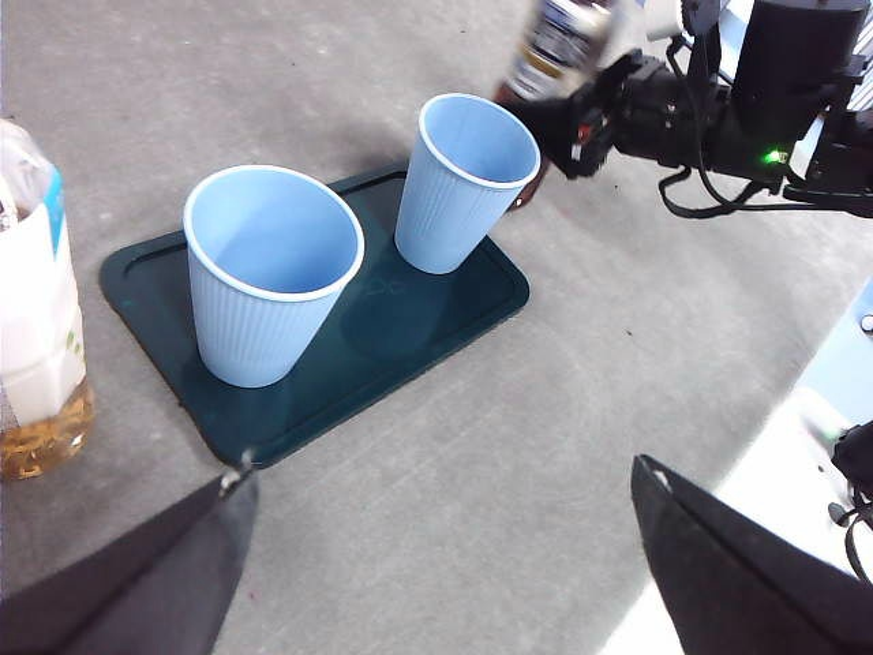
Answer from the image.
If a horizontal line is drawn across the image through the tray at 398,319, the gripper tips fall below it.
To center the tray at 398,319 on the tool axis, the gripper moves 1.4 inches to the left and 3.0 inches down.
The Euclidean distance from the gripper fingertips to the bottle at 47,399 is 8.4 inches.
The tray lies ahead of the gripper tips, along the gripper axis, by 11.9 inches.
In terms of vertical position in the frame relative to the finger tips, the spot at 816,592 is further down.
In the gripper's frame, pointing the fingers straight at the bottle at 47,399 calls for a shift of 6.5 inches to the left and 1.8 inches down.
